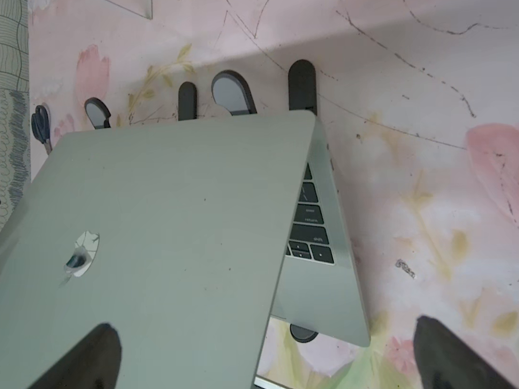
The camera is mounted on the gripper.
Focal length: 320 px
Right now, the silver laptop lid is 13.7 cm from the gripper tips.
